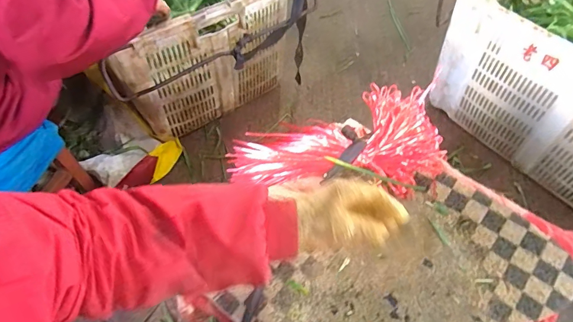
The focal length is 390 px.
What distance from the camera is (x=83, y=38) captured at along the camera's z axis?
0.509 meters

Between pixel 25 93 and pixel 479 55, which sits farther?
pixel 479 55

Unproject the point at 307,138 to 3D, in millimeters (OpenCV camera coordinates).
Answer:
(37, -40, 686)

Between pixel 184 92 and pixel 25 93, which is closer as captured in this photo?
pixel 25 93

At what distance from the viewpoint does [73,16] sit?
0.490 m

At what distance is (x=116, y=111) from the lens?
3.483 feet

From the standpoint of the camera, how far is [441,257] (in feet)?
1.866

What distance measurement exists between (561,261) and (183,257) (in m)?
0.523

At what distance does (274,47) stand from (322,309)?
675 millimetres

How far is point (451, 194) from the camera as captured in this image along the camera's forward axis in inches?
24.08

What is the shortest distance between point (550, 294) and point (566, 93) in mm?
419

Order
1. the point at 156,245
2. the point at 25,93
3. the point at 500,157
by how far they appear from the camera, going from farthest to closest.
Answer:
the point at 500,157 > the point at 25,93 > the point at 156,245

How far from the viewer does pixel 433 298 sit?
1.779 feet

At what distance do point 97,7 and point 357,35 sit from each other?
89.6cm

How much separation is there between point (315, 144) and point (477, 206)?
0.893 feet

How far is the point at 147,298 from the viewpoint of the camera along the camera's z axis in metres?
0.349

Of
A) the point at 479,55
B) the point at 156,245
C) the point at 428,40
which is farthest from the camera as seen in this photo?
the point at 428,40

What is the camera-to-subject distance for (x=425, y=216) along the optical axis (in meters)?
0.594

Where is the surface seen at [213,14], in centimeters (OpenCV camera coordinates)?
(-14.4, -29.1, 77.7)

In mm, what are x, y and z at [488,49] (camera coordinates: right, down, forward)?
(424, -235, 823)

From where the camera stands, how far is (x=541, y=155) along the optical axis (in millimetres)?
872

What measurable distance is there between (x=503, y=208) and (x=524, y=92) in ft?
1.171

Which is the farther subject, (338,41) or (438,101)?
(338,41)
